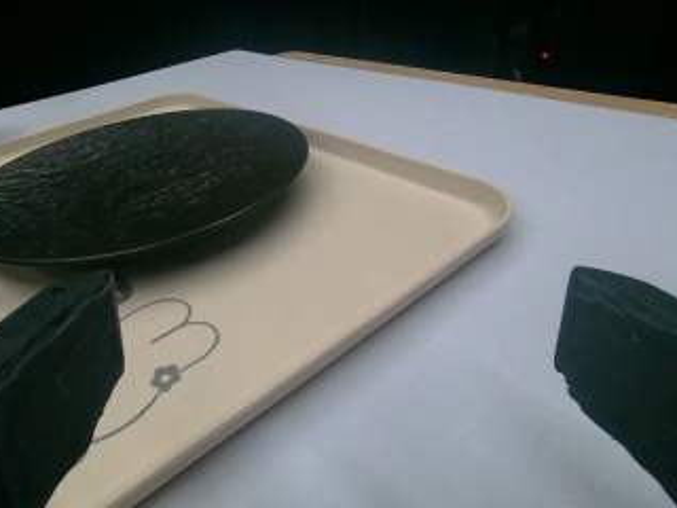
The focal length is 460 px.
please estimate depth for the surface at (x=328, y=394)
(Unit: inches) Approximately 6.3 inches
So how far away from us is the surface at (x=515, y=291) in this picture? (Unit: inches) Approximately 7.8 inches
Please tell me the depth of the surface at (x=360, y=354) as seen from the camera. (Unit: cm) Approximately 17.4 centimeters
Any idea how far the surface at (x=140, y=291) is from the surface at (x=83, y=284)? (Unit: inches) Approximately 5.4 inches
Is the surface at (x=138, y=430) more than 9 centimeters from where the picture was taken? Yes
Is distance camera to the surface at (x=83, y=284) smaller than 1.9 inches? No
